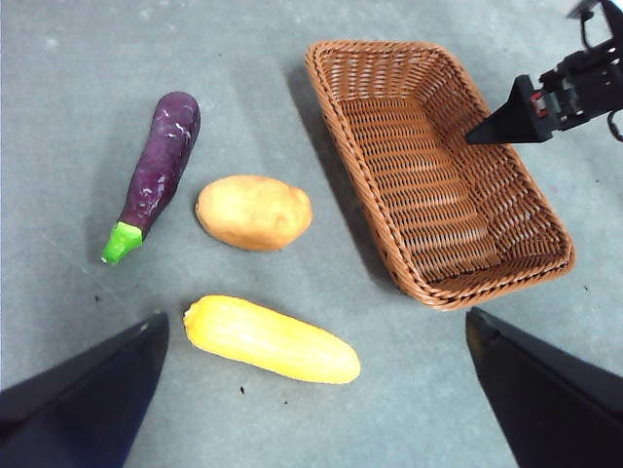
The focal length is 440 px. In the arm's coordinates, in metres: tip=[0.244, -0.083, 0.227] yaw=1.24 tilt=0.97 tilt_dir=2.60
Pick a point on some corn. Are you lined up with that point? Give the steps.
Corn: pixel (272, 339)
Where the gripper would land if lowered vertically: (228, 440)
Offset right in the picture ≈ 0.018 m
Offset up in the picture ≈ 0.058 m
Picture right, in the arm's axes = (cos(yaw), sin(yaw)) = (cos(1.24), sin(1.24)) = (0.325, 0.946)
Picture up, in the arm's axes = (-sin(yaw), cos(yaw)) = (-0.946, 0.325)
Move = offset right × picture right + offset up × picture up = 0.018 × (0.325, 0.946) + 0.058 × (-0.946, 0.325) = (-0.049, 0.036) m
Goal = tip + move = (0.244, -0.083) + (-0.049, 0.036) = (0.195, -0.047) m
Distance to move = √((-0.049)² + 0.036²) = 0.061 m
Lined up (within 0.02 m)? 0.061 ≥ 0.02, so no
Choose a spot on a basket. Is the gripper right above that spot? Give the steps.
Basket: pixel (442, 293)
Where the gripper would land if lowered vertically: (228, 440)
Offset right in the picture ≈ 0.146 m
Offset up in the picture ≈ 0.100 m
Picture right, in the arm's axes = (cos(yaw), sin(yaw)) = (cos(1.24), sin(1.24)) = (0.325, 0.946)
Picture up, in the arm's axes = (-sin(yaw), cos(yaw)) = (-0.946, 0.325)
Move = offset right × picture right + offset up × picture up = 0.146 × (0.325, 0.946) + 0.100 × (-0.946, 0.325) = (-0.047, 0.171) m
Goal = tip + move = (0.244, -0.083) + (-0.047, 0.171) = (0.197, 0.088) m
Distance to move = √((-0.047)² + 0.171²) = 0.177 m
Lined up (within 0.02 m)? 0.177 ≥ 0.02, so no
